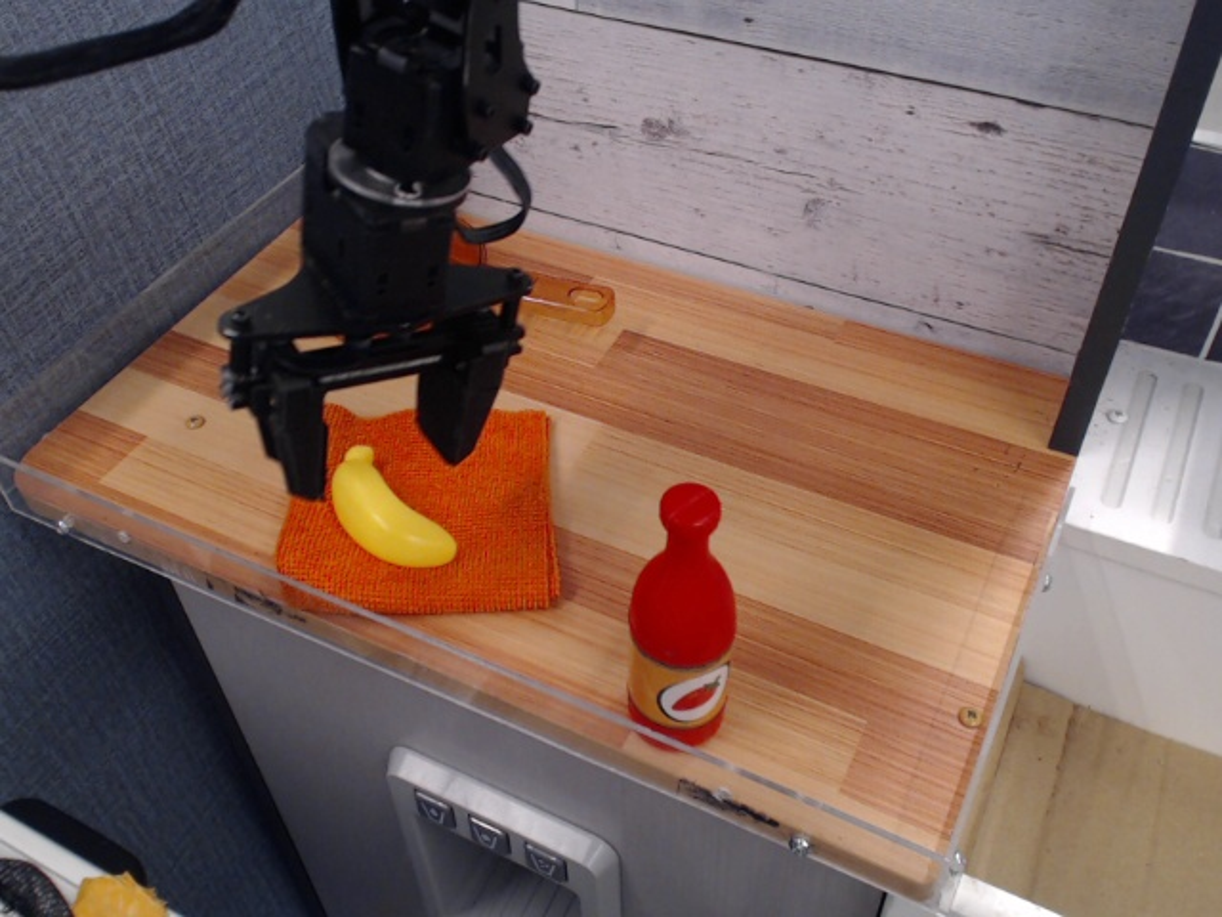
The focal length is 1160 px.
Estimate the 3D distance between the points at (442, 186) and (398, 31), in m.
0.04
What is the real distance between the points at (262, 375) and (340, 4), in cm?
10.7
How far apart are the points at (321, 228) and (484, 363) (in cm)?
6.6
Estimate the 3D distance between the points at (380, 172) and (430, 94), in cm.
3.0
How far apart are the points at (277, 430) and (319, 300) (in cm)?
4.1
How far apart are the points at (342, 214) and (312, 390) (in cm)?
5.2
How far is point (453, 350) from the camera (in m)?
0.38
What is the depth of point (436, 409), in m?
0.40
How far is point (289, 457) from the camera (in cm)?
35.6
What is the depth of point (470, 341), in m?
0.38
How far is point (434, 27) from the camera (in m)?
0.32
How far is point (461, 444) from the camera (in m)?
0.40
